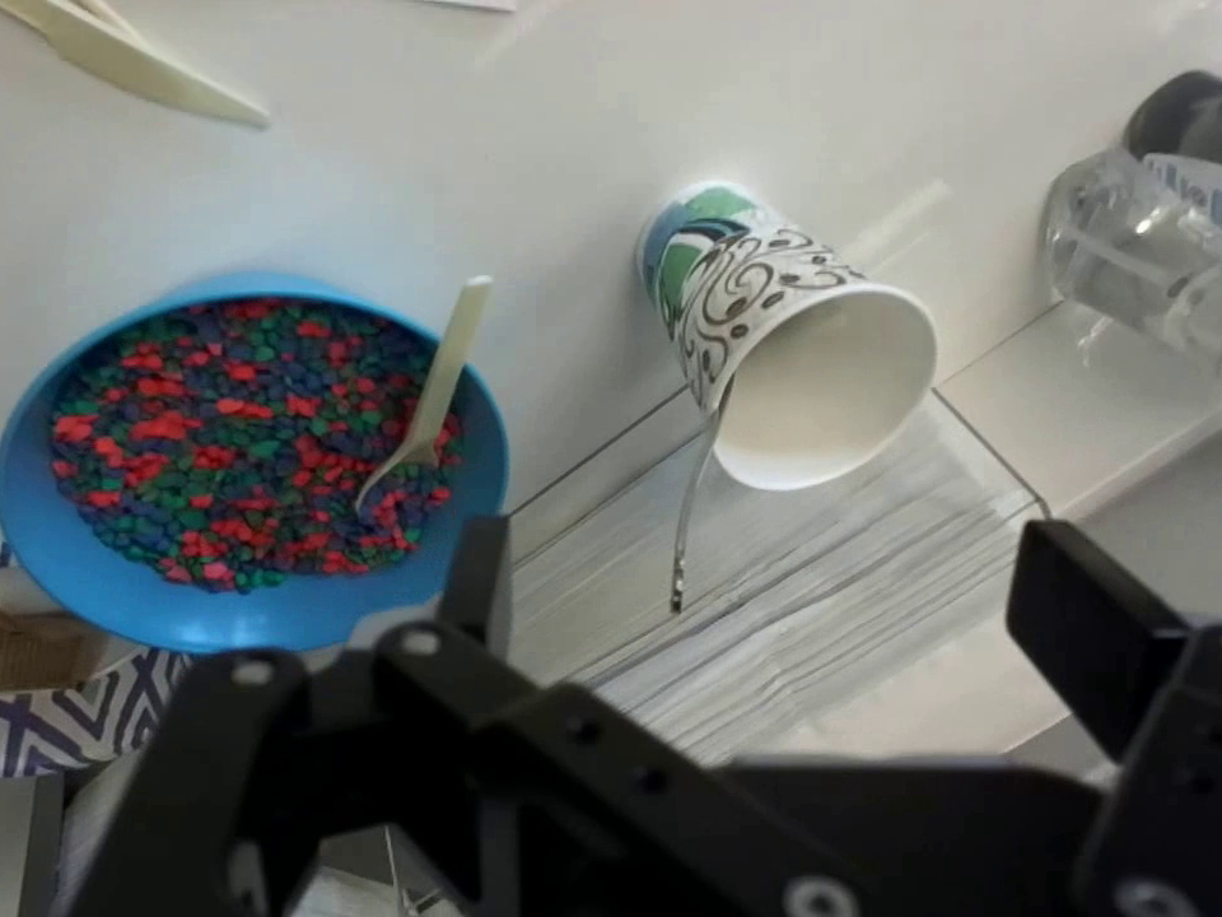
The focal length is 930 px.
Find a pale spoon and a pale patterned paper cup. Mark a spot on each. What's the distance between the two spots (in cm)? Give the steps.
Pale spoon: at (448, 363), depth ≈ 31.6 cm
Pale patterned paper cup: at (755, 299), depth ≈ 31.1 cm
Difference across the image ≈ 10.5 cm
Depth difference = 31.6 - 31.1 = 0.5 cm
Total distance = sqrt(difference across the image^2 + depth difference^2) = sqrt(10.5^2 + 0.5^2) = 10.5 cm
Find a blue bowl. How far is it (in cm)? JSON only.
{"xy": [233, 623], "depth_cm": 38.8}
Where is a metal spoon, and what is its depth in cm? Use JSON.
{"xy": [681, 559], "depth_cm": 42.9}
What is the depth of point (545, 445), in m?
0.452
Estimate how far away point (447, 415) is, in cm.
37.1
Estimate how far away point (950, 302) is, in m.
0.476
